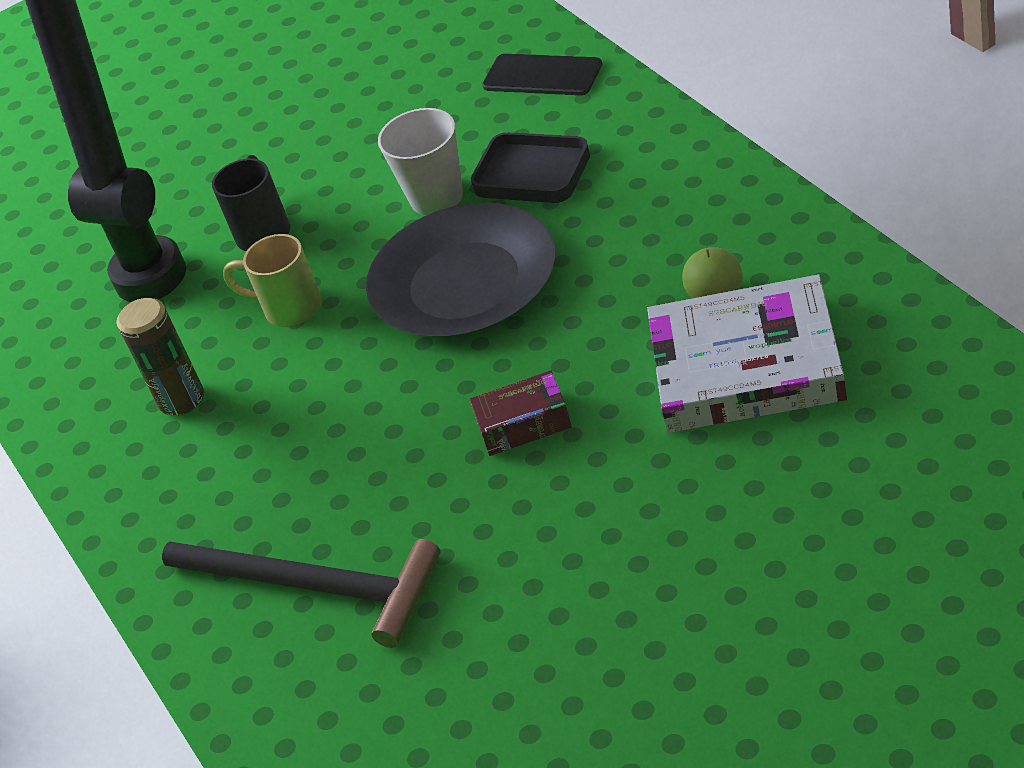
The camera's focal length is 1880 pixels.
From the lens, point (659, 109) is about 2.24 meters away.
Of the box @ (745, 354) and point (249, 164), the more distant from the viewpoint is point (249, 164).
Relative to the camera, the mug @ (249, 201) sits at a depth of 2.16 meters.
The distance between the lens and the hammer @ (323, 579) is 1.81 meters.
Measured in 3D, the distance from the mug @ (249, 201) to the hammer @ (323, 579) is 0.55 meters.
In camera coordinates, point (717, 285) has a depth of 1.95 meters.
Seen from the camera, of point (392, 137) and point (778, 704) the further one is point (392, 137).
The distance between the camera and point (733, 344) comes out to 1.89 meters.
